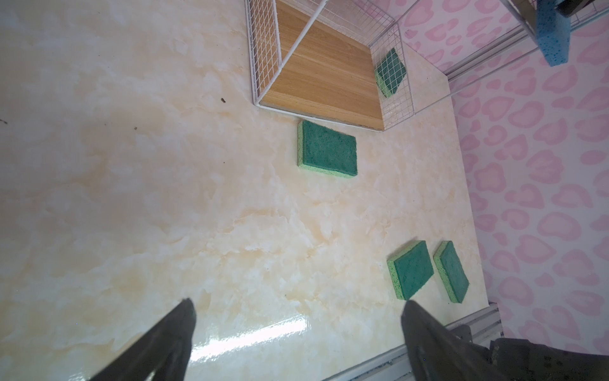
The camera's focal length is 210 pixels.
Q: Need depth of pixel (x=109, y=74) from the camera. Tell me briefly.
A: Depth: 22.7 cm.
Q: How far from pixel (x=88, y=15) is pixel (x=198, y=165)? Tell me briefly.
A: Approximately 18.2 cm.
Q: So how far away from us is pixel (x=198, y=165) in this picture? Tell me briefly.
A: Depth: 25.8 cm.
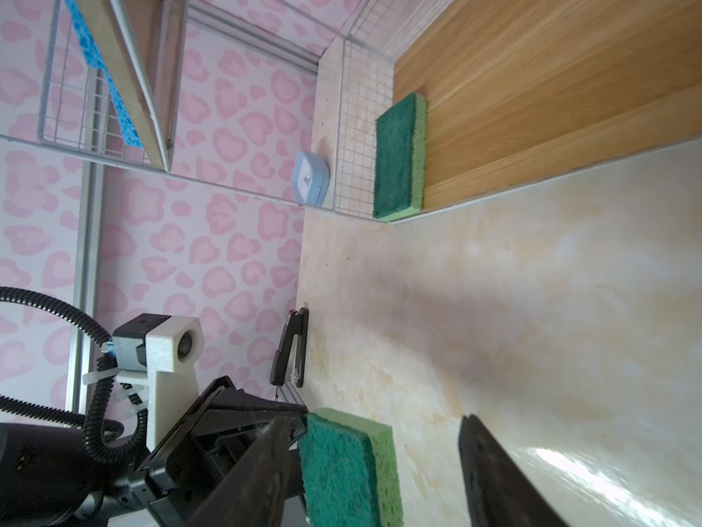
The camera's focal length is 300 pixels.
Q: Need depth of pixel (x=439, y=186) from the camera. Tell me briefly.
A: Depth: 28.6 cm.
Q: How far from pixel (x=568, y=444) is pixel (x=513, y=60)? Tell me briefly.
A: Approximately 25.9 cm.
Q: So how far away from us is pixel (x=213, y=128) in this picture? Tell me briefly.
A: Depth: 68.8 cm.
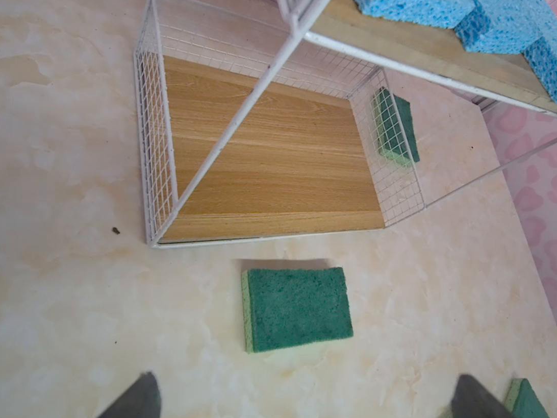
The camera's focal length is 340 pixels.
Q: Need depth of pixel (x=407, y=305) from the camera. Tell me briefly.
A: Depth: 44.0 cm.
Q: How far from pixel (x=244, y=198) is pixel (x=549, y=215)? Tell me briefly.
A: Approximately 69.3 cm.
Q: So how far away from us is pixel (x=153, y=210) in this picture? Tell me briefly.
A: Depth: 30.9 cm.
